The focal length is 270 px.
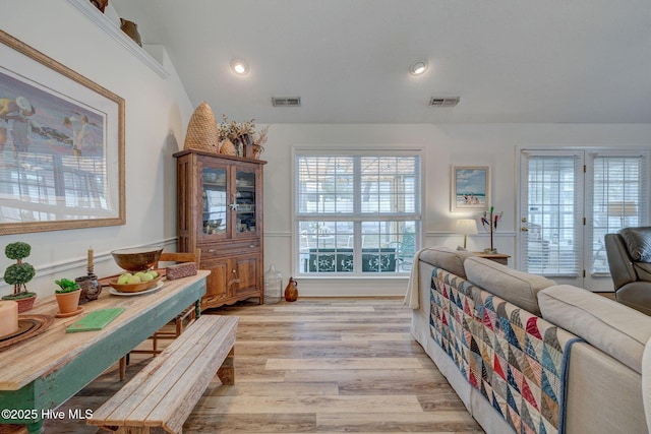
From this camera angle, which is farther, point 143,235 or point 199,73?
point 199,73

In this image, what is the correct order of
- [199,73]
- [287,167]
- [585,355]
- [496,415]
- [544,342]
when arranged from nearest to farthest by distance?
[585,355], [544,342], [496,415], [199,73], [287,167]

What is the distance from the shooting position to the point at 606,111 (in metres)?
3.64

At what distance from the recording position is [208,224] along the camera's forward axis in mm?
2957

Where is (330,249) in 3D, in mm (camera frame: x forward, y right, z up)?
(3908, 66, -471)

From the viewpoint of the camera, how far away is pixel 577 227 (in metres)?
3.84

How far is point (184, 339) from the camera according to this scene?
1659mm

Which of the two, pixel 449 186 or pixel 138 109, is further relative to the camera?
pixel 449 186

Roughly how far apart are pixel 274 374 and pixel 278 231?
2109 millimetres

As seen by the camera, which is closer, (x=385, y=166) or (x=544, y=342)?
(x=544, y=342)

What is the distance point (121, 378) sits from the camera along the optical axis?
1.88 meters

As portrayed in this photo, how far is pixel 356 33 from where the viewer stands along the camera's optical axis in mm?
2779

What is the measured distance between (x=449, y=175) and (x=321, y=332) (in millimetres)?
2746

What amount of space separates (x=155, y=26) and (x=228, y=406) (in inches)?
136

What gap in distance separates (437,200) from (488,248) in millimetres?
948

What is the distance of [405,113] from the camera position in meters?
3.66

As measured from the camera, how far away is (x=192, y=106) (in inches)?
136

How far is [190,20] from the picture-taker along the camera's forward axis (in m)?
2.68

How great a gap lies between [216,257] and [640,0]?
486cm

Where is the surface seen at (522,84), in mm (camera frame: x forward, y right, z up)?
(3279, 2391, 1606)

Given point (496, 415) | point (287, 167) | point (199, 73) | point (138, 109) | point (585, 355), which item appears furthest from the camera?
point (287, 167)

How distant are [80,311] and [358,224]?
3.10 metres

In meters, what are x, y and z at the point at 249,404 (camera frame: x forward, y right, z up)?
(1.69, -0.47, -1.17)
